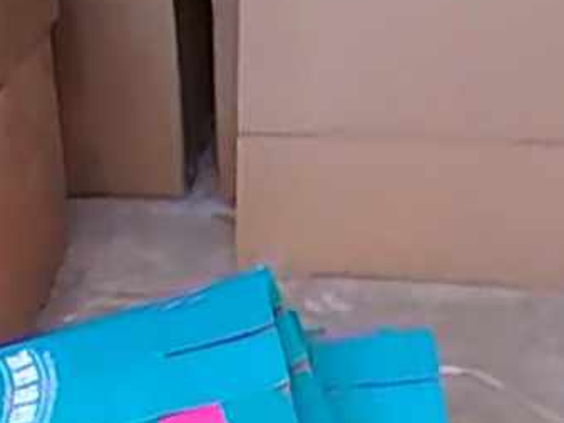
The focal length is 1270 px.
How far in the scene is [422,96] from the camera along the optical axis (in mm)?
1595

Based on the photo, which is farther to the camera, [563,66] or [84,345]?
[563,66]

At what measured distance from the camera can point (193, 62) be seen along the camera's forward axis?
177.4cm

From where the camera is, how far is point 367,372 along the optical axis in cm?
97.7

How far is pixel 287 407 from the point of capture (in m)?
0.868

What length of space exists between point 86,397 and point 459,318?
70.6cm

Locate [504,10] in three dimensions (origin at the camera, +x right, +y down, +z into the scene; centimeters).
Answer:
(26.9, -24.3, 157.3)

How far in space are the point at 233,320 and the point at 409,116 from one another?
2.302ft

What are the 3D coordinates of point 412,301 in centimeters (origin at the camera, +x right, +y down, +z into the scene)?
(16.2, 11.3, 159.8)

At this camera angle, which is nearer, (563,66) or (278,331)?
(278,331)

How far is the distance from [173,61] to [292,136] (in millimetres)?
293

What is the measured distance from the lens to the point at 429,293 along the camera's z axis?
63.60 inches

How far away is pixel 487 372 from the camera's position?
1.408 m

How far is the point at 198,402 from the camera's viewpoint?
35.24 inches

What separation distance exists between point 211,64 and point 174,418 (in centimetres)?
91.5

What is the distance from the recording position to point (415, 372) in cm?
97.1

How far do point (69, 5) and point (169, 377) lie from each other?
100.5 cm

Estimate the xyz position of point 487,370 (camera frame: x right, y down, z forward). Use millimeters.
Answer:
(225, 175, 1409)

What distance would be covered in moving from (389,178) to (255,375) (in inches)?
30.16

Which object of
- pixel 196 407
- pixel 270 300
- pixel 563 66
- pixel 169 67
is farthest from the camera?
pixel 169 67

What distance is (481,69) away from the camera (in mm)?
1589

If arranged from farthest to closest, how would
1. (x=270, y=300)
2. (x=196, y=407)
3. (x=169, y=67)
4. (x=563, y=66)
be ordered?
(x=169, y=67) → (x=563, y=66) → (x=270, y=300) → (x=196, y=407)

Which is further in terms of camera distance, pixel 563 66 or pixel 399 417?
pixel 563 66
